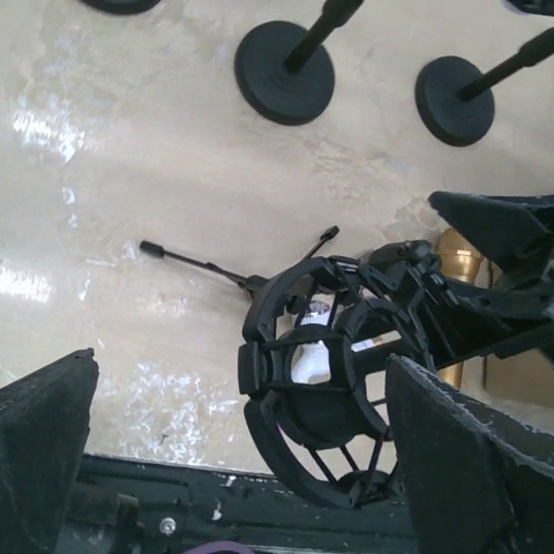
- how far from the gold microphone at (459, 256) are the gripper tips right now
(in centimeters) Leave out the unit.
= 43.6
- The round shock mount at (313, 414) sideways from the fingers: how far? (in centimeters)
= right 2.4
